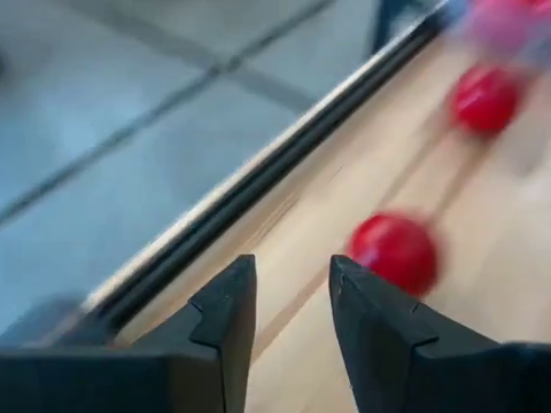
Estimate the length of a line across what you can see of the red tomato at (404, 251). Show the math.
Actual span: about 5.8 cm
Edges: (359, 225), (436, 271)
Span in pixels = sqrt((436 - 359)^2 + (271 - 225)^2) = 90 px
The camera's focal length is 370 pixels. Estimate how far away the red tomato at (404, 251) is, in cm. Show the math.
Depth = focal length * actual span / span in pixels = 370 * 5.8 / 90 = 23.8 cm
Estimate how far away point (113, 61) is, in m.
2.212
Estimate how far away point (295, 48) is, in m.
2.108
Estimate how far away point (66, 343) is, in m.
0.207
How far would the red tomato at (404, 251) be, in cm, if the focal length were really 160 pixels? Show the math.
Depth = focal length * actual span / span in pixels = 160 * 5.8 / 90 = 10.3 cm
